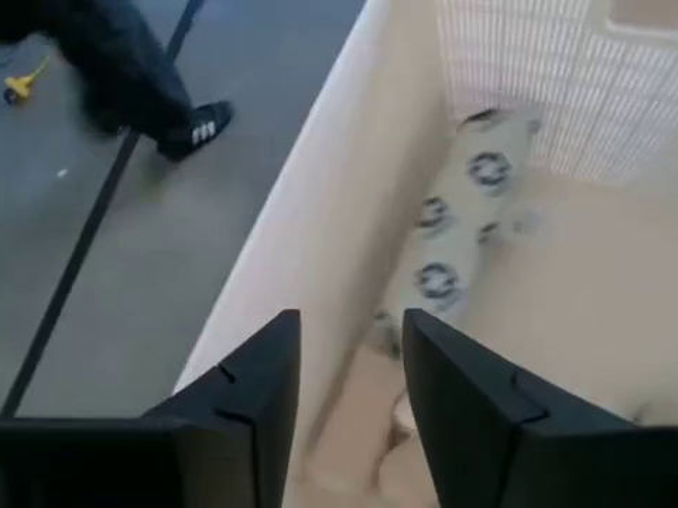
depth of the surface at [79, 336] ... 1.51 meters.
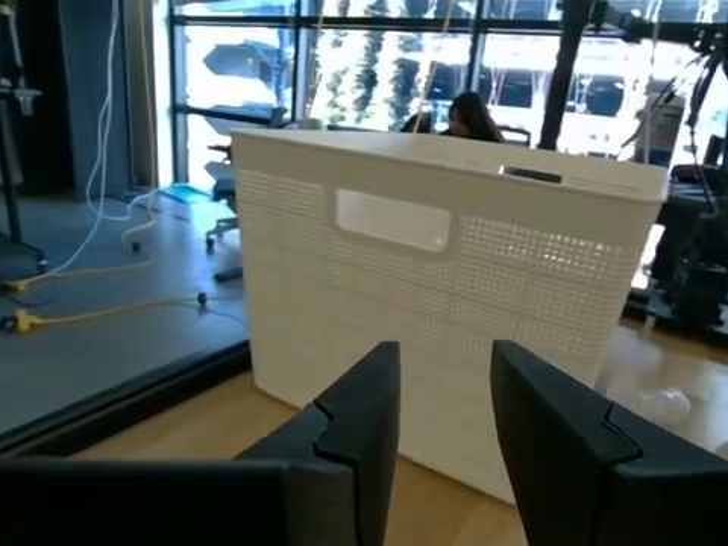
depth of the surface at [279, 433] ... 0.07 meters.
